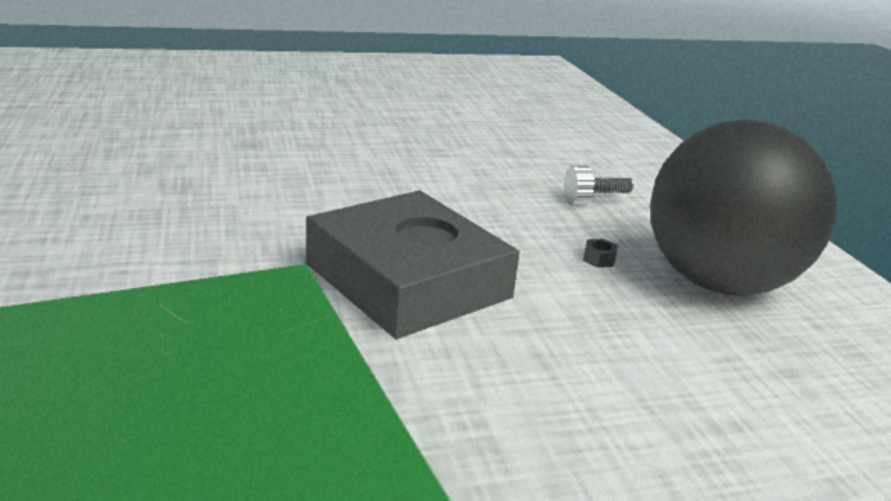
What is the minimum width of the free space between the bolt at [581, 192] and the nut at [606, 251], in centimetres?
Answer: approximately 4 centimetres
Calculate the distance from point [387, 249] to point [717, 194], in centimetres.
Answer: approximately 12 centimetres
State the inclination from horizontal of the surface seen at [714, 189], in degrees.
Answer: approximately 63°
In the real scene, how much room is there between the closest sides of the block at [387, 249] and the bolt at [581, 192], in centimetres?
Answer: approximately 8 centimetres
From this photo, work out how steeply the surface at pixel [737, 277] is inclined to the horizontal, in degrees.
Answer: approximately 63°
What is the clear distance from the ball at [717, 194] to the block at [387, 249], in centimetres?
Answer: approximately 6 centimetres
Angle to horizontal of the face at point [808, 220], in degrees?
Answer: approximately 75°
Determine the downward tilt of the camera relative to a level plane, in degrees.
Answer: approximately 28°
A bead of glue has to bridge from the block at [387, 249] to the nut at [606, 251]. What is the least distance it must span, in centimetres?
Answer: approximately 4 centimetres
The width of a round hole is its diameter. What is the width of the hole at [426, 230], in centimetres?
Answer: approximately 2 centimetres
